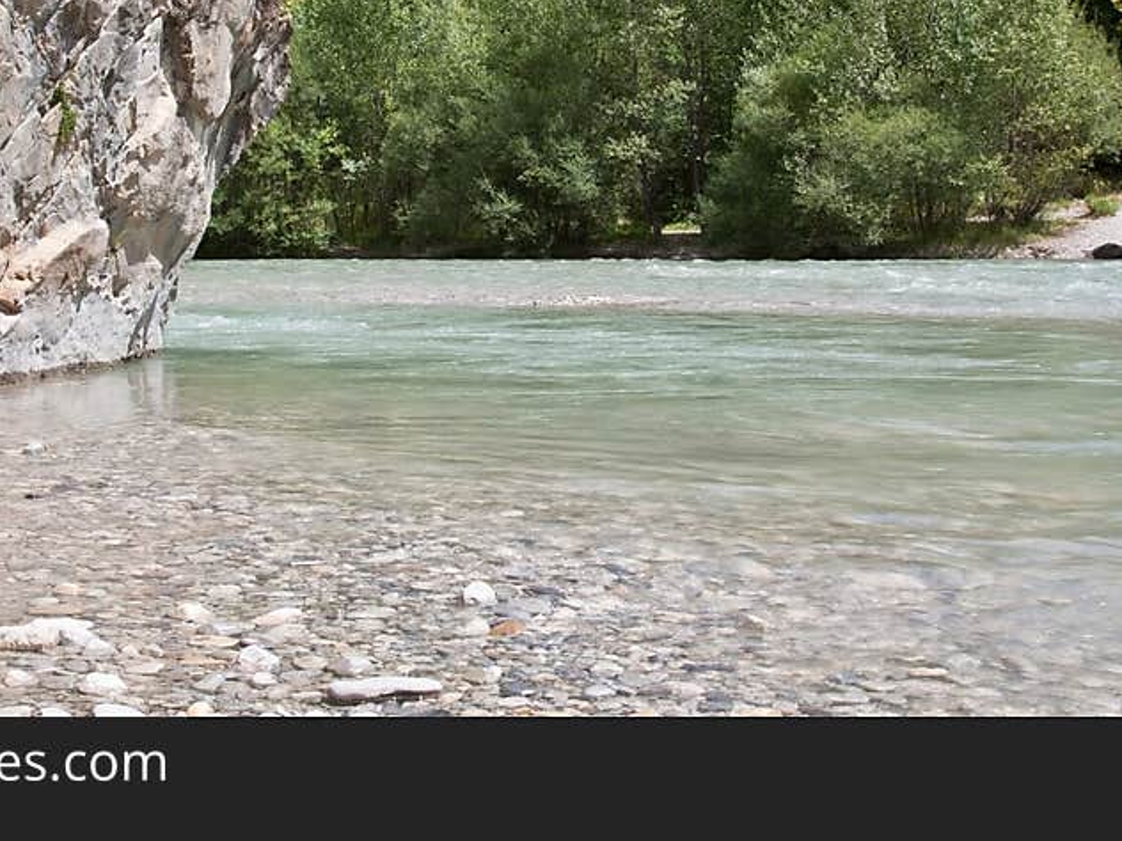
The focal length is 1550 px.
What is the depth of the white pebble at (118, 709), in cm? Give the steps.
Opposite edges: (91, 712), (145, 712)
Actual span ~ 17.3 cm
Apparent span = 145 - 91 = 54 px
Depth = focal length * actual span / apparent span = 1550 * 17.3 / 54 = 496.6 cm
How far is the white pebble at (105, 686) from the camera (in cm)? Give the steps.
Opposite edges: (79, 682), (127, 689)
Actual span ~ 16.4 cm
Apparent span = sqrt((127 - 79)**2 + (689 - 682)**2) = 49 px
Depth = focal length * actual span / apparent span = 1550 * 16.4 / 49 = 518.8 cm
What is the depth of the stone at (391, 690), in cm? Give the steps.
Opposite edges: (323, 694), (442, 684)
Actual span ~ 40.0 cm
Apparent span = sqrt((442 - 323)**2 + (694 - 684)**2) = 119 px
Depth = focal length * actual span / apparent span = 1550 * 40.0 / 119 = 521.0 cm
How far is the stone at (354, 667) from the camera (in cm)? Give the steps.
Opposite edges: (327, 666), (375, 666)
Actual span ~ 17.4 cm
Apparent span = 375 - 327 = 48 px
Depth = focal length * actual span / apparent span = 1550 * 17.4 / 48 = 561.9 cm
